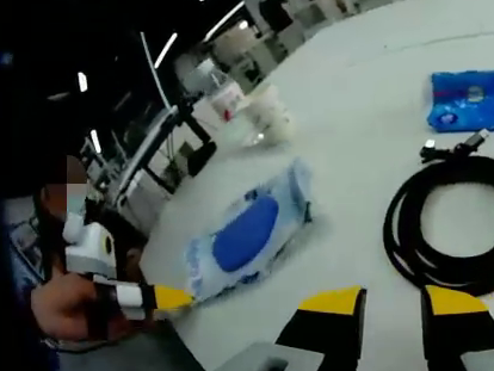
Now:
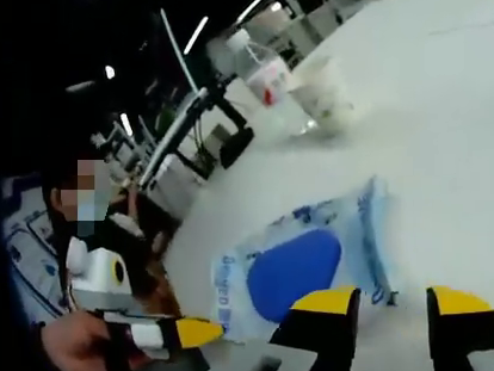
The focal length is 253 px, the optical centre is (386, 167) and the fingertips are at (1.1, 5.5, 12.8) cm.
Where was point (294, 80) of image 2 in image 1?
[246, 100]
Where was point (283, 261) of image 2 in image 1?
[238, 229]
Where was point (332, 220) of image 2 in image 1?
[271, 189]
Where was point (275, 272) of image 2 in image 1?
[232, 239]
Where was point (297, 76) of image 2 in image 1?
[249, 97]
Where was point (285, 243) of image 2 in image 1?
[239, 216]
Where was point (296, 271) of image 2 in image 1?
[247, 232]
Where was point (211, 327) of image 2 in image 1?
[184, 295]
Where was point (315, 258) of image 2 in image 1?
[260, 218]
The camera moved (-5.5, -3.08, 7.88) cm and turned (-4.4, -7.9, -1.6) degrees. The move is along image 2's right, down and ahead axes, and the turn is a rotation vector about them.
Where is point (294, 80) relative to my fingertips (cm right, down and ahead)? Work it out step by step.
Same point in image 1: (246, 100)
Lens distortion: too large to triangulate
Estimated depth ≈ 28.8 cm
Right of the camera ≈ -11.5 cm
Down from the camera ≈ -11.0 cm
From the fingertips = (right, down, depth) − fingertips = (-11.5, -11.0, 28.8) − (1.1, 5.5, 12.8) = (-12.6, -16.5, 16.0) cm
Between the fingers? no
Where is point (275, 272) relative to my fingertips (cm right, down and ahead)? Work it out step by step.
Same point in image 1: (232, 239)
Lens distortion: large, but it has little effect on this depth
Corrected for the turn = (232, 239) rotated by (4.4, 7.9, 1.6) degrees = (277, 211)
Disparity in y = 211 − 272 = -61 px
Pixels from centre = 211 − 167 = 44 px
Depth = (focal length × move down − pixels from centre × move ahead) ÷ disparity = (253 × (-3.08) − 44 × 7.88) ÷ (-61) = (-779.24 − 346.72) ÷ (-61) = -1125.96 ÷ (-61) = 18.5 cm
Right of the camera ≈ -9.4 cm
Down from the camera ≈ 8.8 cm
From the fingertips = (right, down, depth) − fingertips = (-9.4, 8.8, 18.5) − (1.1, 5.5, 12.8) = (-10.5, 3.3, 5.7) cm
Between the fingers? no
